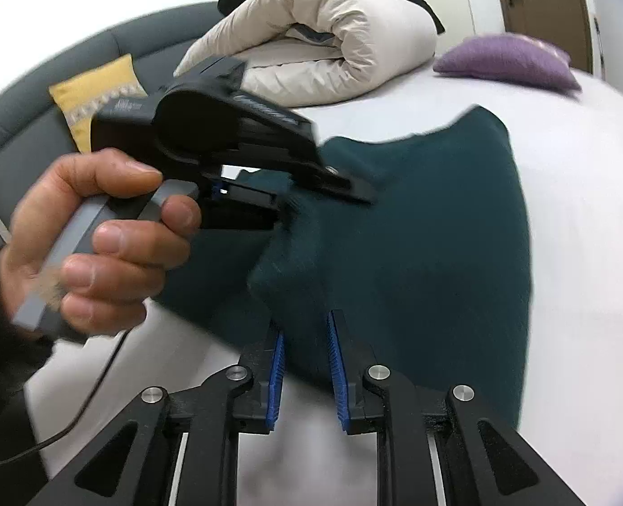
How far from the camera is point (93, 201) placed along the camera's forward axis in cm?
11.4

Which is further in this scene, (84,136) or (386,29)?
(84,136)

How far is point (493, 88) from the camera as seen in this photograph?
0.454 m

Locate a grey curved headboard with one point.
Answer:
(6, 139)

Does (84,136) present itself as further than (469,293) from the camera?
Yes

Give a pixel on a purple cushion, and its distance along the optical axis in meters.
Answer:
(506, 61), 0.437 meters

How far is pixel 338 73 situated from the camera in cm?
52.4

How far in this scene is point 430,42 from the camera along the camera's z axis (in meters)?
0.729

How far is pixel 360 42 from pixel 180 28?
4.137ft

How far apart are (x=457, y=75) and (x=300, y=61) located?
1.427 feet

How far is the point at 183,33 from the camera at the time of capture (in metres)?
1.051

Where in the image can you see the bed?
(605, 320)

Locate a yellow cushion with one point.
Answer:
(92, 94)

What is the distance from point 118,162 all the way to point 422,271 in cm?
17.1

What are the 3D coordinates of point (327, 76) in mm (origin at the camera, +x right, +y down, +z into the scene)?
(36, -393, 538)

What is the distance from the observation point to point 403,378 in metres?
0.073

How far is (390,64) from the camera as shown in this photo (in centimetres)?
56.2

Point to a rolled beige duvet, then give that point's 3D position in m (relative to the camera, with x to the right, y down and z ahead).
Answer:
(326, 54), at (0.036, -0.483, 0.561)

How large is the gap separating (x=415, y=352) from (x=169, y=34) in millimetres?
1682

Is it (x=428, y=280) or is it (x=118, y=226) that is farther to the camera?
(x=428, y=280)

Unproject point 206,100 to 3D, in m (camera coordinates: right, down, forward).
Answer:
(-0.046, -0.066, 0.103)

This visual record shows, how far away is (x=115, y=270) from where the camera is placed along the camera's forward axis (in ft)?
0.340
